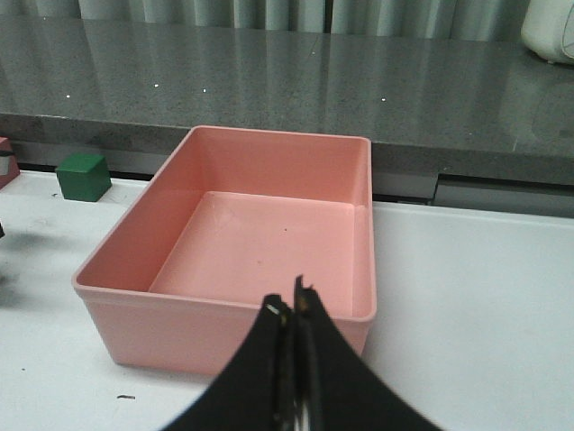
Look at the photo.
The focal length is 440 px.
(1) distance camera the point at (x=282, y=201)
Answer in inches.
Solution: 24.7 inches
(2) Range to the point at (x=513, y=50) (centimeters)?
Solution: 99.7 centimeters
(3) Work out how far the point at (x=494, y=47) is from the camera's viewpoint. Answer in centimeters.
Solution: 101.0 centimeters
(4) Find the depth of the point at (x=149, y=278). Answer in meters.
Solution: 0.478 meters
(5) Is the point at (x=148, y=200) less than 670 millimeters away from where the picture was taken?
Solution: Yes
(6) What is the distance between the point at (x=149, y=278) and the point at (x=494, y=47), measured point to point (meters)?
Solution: 0.931 meters
